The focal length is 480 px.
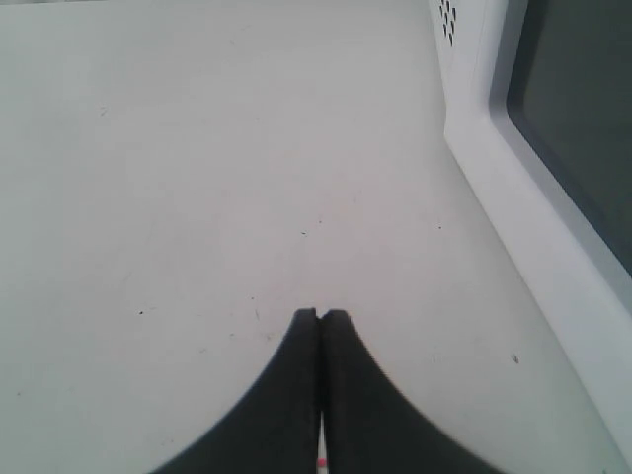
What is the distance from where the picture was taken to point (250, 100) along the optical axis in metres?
0.47

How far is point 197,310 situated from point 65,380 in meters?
0.08

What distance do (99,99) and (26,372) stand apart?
306 millimetres

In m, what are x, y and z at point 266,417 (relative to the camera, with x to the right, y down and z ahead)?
(-0.007, 0.030, 0.072)

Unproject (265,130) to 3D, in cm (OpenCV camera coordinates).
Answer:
(-4.3, -7.4, 42.9)

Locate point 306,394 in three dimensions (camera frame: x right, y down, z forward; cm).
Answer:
(-0.1, 2.9, 7.9)

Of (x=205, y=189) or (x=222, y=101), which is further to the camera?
(x=222, y=101)

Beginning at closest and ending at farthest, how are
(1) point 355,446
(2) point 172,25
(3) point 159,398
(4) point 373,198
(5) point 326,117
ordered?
(1) point 355,446 → (3) point 159,398 → (4) point 373,198 → (5) point 326,117 → (2) point 172,25

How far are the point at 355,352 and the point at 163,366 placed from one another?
0.660ft

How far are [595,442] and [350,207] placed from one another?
195 mm

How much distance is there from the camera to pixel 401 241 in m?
0.32

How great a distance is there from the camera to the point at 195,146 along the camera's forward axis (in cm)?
41.8

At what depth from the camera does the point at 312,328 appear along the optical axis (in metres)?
0.10

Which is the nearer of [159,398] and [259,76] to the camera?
[159,398]

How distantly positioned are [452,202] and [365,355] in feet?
0.88

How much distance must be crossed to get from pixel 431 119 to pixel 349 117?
72 mm

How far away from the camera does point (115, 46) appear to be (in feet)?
1.91

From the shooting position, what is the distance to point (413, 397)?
0.797ft

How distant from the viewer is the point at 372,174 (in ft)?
1.23

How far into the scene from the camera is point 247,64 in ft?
1.72

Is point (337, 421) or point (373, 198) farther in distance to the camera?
point (373, 198)

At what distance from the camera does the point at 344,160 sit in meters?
0.39

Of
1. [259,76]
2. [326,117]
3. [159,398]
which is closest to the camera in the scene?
[159,398]
